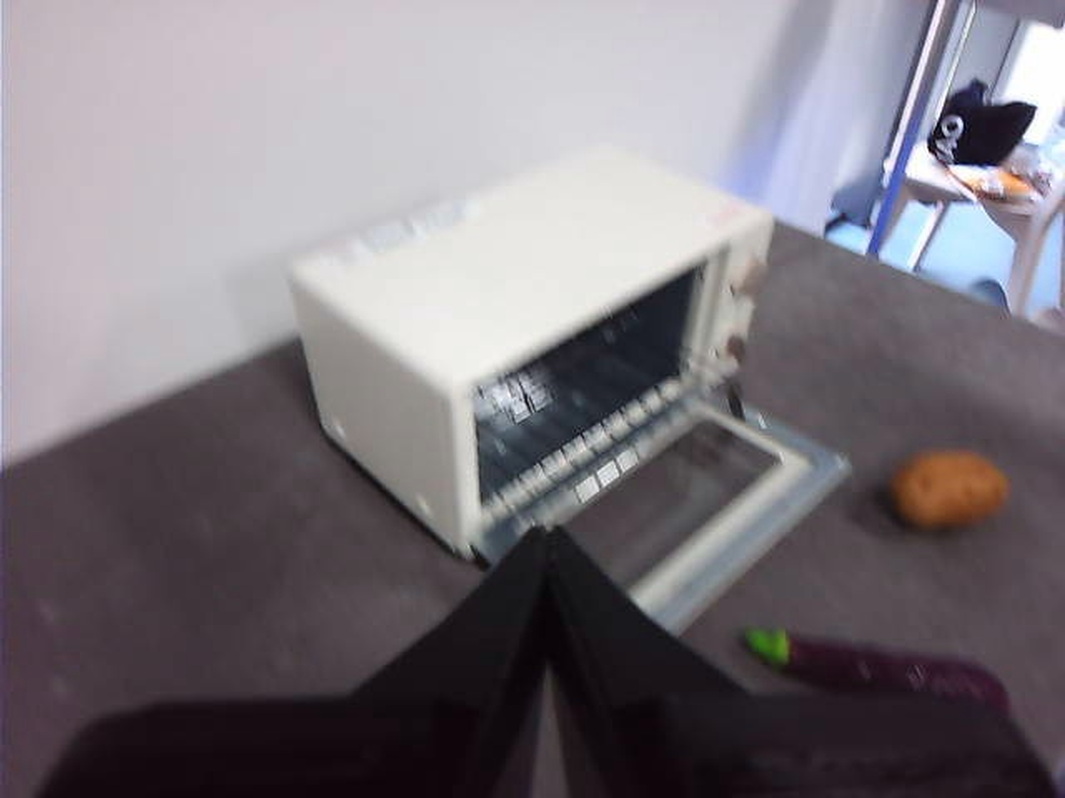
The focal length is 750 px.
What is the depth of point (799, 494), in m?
0.616
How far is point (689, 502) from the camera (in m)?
0.668
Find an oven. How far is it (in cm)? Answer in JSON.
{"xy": [501, 283], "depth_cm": 55.9}
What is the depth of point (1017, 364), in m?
0.822
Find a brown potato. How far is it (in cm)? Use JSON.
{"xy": [949, 489], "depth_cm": 61.6}
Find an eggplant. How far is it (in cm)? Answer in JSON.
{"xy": [881, 667], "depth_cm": 51.5}
